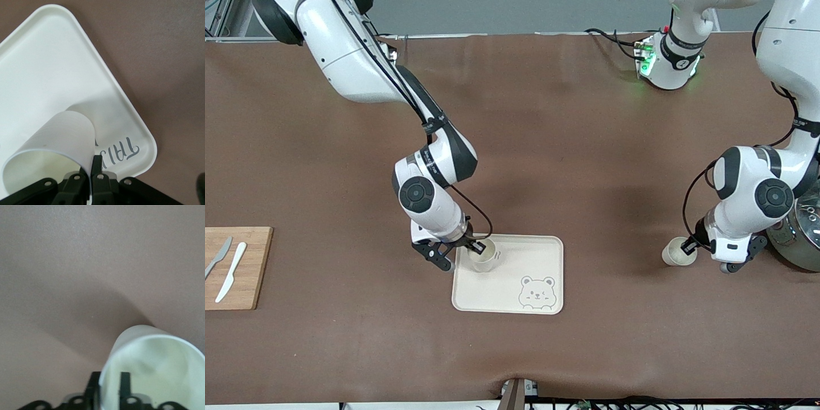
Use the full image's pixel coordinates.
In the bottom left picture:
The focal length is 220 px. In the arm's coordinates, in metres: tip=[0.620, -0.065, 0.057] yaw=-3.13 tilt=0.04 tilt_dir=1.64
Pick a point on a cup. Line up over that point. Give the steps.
Cup: at (167, 370)
Where the gripper would land: (110, 392)
Gap right in the picture ≈ 0.050 m
Gap up in the picture ≈ 0.001 m
Picture right, in the arm's axes = (cos(yaw), sin(yaw)) = (cos(-3.13), sin(-3.13)) = (-1.000, -0.012)
Picture up, in the arm's axes = (-sin(yaw), cos(yaw)) = (0.012, -1.000)
Move = gap right * picture right + gap up * picture up = 0.050 * (-1.000, -0.012) + 0.001 * (0.012, -1.000) = (-0.050, -0.002) m
New position = tip + move = (0.620, -0.065) + (-0.050, -0.002) = (0.570, -0.067) m
Length of the move = sqrt((-0.050)^2 + (-0.002)^2) = 0.050 m
Lined up already (within 0.02 m)? 0.050 >= 0.02, so no
